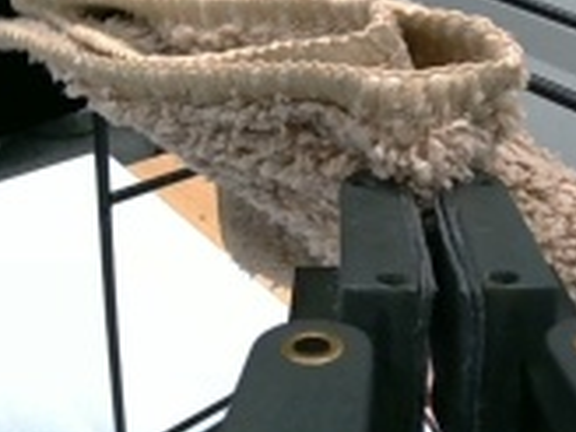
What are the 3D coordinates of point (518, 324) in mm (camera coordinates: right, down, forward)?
(23, 11, 76)

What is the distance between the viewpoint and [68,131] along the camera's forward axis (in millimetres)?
1939

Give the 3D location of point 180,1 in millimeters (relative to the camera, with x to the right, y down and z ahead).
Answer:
(-18, -37, 131)

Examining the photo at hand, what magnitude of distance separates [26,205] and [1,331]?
0.445ft

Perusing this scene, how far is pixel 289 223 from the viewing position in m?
0.13

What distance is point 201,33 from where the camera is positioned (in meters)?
0.13

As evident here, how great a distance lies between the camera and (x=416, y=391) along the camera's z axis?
0.08m

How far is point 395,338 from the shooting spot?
0.08 m

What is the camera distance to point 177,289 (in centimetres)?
51.0

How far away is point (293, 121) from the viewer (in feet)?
0.38

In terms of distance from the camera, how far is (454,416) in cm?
8.3

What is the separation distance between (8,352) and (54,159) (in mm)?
1465

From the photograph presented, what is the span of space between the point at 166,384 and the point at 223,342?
4.5 cm

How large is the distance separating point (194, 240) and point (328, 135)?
0.45m

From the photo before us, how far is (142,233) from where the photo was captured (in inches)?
22.06

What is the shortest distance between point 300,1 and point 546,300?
6.9 cm

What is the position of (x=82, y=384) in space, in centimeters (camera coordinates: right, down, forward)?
(-11.3, 9.3, 44.1)
